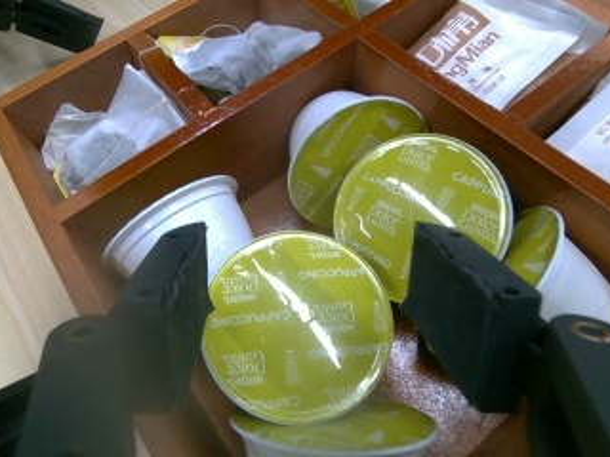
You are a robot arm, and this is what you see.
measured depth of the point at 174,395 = 72 millimetres
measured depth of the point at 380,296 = 108 millimetres
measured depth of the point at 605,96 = 137 millimetres
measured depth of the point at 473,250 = 84 millimetres
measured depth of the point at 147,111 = 149 millimetres
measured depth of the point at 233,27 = 185 millimetres
